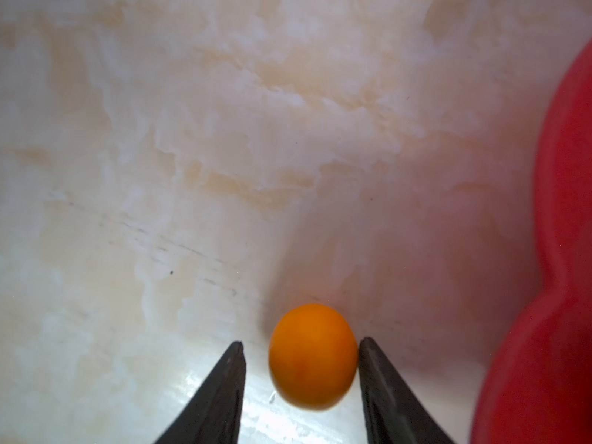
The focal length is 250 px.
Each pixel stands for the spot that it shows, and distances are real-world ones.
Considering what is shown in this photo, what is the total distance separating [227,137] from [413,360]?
0.12 m

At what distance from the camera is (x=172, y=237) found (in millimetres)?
115

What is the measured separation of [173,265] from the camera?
0.379 ft

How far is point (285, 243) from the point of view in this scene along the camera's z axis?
0.11 metres

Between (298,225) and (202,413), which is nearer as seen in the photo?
(202,413)

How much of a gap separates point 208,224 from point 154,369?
0.07 m

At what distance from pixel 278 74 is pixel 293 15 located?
26 mm

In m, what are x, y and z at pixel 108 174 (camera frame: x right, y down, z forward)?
(-0.088, -0.021, 0.118)

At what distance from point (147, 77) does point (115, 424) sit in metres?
0.15

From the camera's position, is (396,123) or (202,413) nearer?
(202,413)

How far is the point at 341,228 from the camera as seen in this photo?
0.11 meters

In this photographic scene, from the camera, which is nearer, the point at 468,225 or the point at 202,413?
the point at 202,413

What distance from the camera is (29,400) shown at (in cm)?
12.3

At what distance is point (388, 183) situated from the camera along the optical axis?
0.11 meters

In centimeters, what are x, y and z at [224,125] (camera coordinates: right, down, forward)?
(-3.3, -4.1, 11.3)

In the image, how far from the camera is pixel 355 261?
0.353 feet

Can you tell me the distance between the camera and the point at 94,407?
120 mm

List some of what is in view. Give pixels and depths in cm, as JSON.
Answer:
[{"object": "orange ball", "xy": [313, 355], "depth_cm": 8.6}]
